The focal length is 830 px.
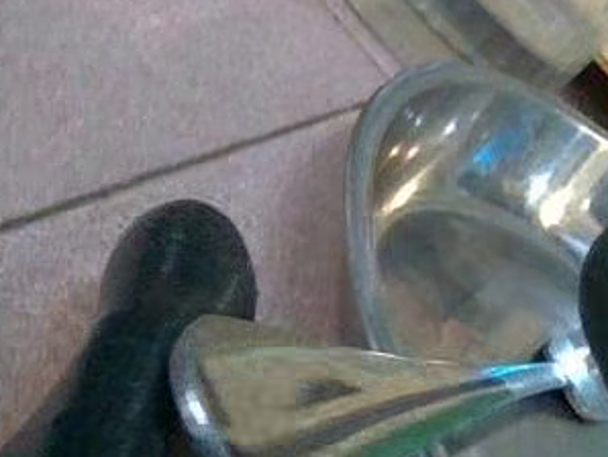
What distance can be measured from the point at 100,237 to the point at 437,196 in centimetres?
8.7

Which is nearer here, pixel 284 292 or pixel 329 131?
pixel 284 292

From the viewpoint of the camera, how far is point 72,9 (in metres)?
0.169

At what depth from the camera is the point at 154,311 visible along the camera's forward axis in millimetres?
80

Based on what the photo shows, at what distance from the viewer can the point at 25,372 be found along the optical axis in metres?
0.119

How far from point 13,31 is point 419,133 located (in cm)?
8.6

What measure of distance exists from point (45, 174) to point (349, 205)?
0.051 m

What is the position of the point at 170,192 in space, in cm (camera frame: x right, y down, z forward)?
(-2.5, -0.7, 15.5)

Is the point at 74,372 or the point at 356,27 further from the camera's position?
the point at 356,27

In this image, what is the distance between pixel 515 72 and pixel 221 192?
0.399ft

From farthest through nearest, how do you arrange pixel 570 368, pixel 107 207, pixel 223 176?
pixel 570 368 → pixel 223 176 → pixel 107 207

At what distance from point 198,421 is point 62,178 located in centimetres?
8.6

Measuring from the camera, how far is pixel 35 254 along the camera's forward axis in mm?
131

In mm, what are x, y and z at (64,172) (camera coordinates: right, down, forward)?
(-41, -10, 144)

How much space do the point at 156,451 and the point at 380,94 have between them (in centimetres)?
11.2

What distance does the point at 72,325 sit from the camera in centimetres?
12.7

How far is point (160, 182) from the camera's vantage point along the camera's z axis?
0.155 meters

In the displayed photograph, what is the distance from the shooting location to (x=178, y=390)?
7.0 cm

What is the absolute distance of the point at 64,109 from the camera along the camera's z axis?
0.152 m

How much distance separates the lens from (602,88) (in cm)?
29.2

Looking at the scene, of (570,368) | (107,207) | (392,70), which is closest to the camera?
(107,207)

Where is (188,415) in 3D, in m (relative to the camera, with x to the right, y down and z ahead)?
(-0.009, 0.015, 0.068)
